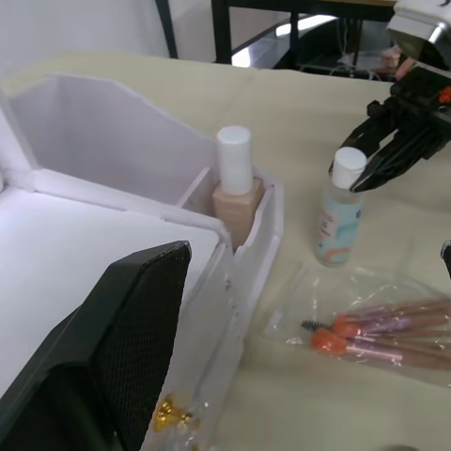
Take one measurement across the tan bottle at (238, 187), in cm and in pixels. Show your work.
Physical size ≈ 3.6 cm
Edge pixels: (217, 186), (263, 189)
Size in the image = √((263 − 217)² + (189 − 186)²) = 46 px
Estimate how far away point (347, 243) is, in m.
0.30
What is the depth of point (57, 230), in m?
0.18
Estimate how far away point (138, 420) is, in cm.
6.8
